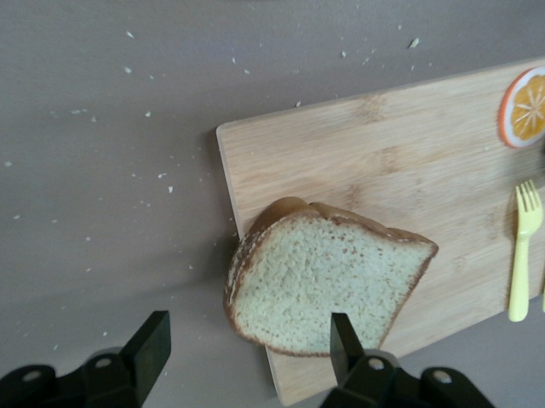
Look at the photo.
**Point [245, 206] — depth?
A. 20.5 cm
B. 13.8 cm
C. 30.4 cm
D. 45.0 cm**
A

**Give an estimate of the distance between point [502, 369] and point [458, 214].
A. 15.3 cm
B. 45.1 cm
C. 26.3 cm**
C

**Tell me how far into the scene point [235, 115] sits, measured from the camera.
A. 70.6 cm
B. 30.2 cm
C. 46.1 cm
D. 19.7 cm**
D

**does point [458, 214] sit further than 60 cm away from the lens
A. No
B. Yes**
A

